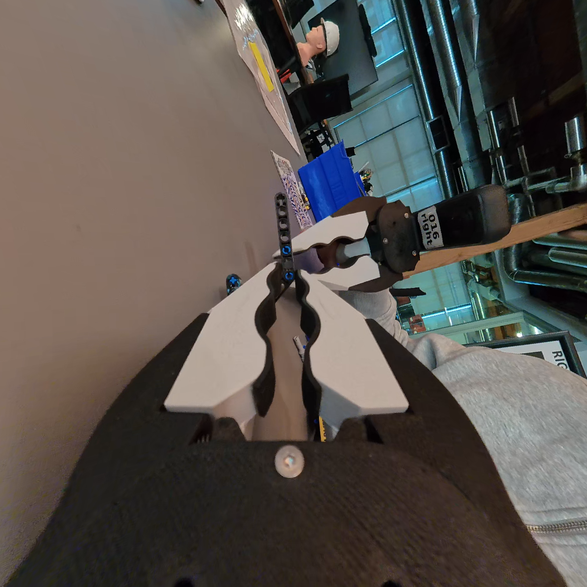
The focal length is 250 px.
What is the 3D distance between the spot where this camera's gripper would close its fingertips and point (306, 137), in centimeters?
435.5

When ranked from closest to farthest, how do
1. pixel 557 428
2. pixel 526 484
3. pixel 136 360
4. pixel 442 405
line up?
1. pixel 442 405
2. pixel 136 360
3. pixel 526 484
4. pixel 557 428

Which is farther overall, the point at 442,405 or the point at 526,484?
the point at 526,484

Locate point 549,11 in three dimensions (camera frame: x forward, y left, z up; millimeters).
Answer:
(2609, -2715, 2987)

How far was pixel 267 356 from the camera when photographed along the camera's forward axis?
0.256ft

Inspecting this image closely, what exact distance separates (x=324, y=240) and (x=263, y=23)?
2.616m

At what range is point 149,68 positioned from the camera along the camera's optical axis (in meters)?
0.157

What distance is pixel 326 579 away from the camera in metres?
0.037

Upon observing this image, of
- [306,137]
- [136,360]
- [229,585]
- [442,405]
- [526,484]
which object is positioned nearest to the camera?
[229,585]

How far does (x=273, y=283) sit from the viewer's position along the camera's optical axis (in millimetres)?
120

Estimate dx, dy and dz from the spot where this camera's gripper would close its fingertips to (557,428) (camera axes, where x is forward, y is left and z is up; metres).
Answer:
(0.103, -0.274, -0.155)

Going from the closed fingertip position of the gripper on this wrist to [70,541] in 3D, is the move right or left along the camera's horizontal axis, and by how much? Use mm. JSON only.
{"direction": "left", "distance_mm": 39}

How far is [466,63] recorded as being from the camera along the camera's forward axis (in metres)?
3.716

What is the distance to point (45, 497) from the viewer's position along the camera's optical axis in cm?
6.4

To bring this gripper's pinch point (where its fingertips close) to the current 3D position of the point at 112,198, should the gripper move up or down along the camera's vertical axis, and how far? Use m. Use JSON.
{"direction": "up", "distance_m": 0.026}

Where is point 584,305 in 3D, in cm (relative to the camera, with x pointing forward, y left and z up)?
(280.9, -331.5, -14.1)

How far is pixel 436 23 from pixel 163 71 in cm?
613.3

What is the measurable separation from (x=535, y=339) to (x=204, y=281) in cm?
93.7

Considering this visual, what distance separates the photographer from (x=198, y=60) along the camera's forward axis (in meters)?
0.228

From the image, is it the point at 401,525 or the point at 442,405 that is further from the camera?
the point at 442,405

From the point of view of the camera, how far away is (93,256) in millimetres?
92

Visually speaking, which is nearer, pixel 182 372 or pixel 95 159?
pixel 182 372

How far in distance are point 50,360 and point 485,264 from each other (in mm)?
6065

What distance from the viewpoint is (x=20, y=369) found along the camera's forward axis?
6.6 centimetres

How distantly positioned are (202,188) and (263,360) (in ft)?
0.475

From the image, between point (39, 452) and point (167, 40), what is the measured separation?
0.266 meters

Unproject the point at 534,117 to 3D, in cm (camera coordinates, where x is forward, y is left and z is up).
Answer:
(315.0, -308.7, 225.0)
